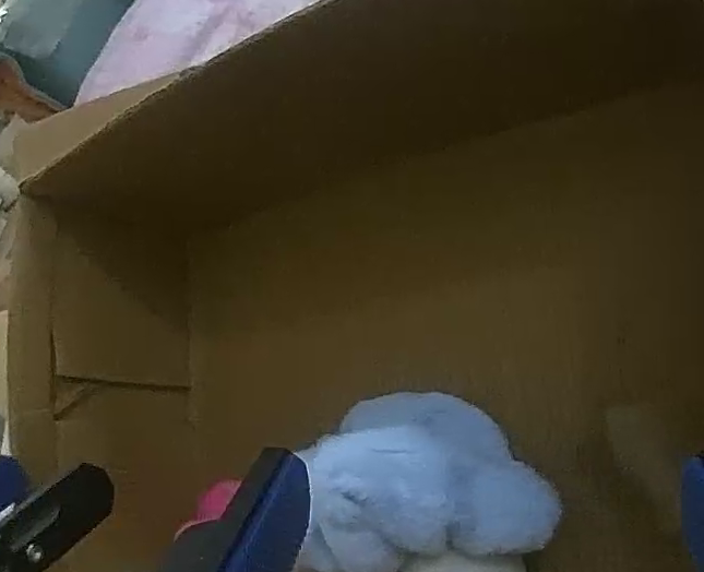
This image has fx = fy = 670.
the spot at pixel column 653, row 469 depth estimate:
195mm
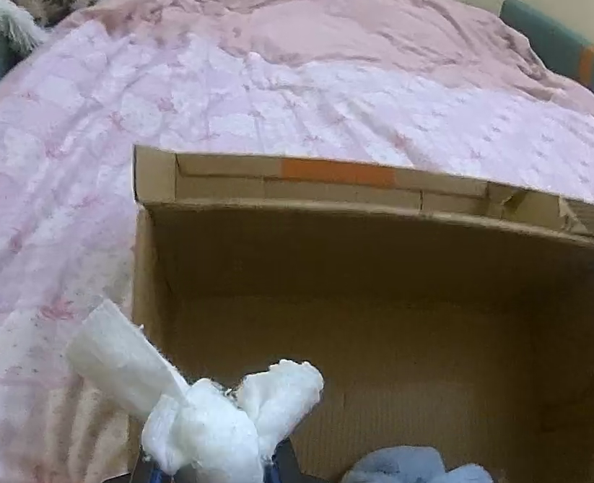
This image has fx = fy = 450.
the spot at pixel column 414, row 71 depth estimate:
950mm
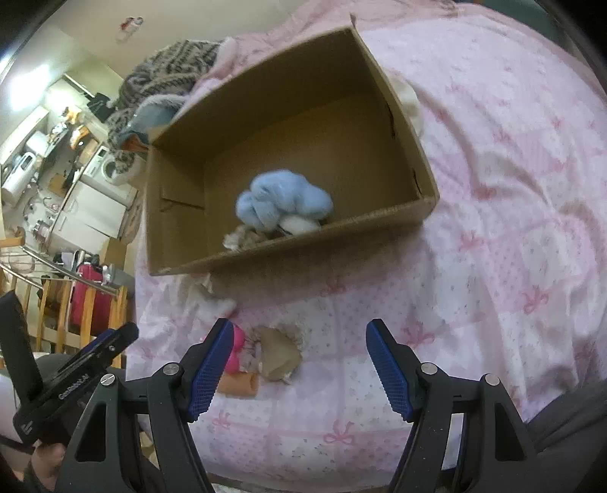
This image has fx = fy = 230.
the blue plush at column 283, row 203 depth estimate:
200mm
